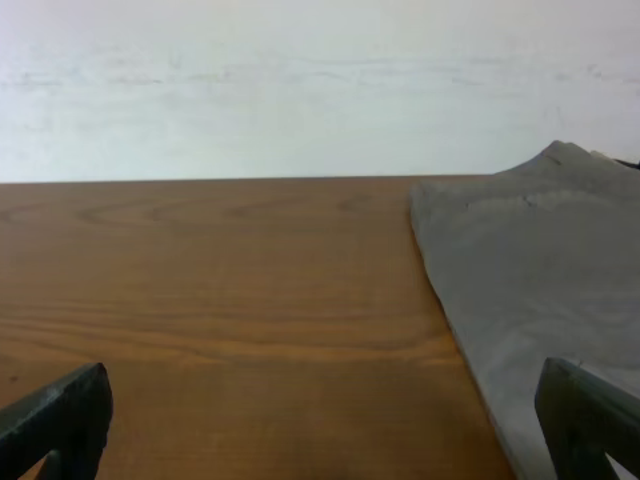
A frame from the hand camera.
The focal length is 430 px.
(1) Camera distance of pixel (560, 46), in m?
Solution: The depth is 0.496 meters.
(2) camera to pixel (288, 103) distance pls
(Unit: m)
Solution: It's 0.550 meters away.
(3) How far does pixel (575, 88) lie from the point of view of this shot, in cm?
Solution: Estimated at 51.9 centimeters.
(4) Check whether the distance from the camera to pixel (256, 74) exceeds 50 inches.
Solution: nope
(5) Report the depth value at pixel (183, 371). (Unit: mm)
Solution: It's 316 millimeters away.
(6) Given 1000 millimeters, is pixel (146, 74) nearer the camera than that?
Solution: yep
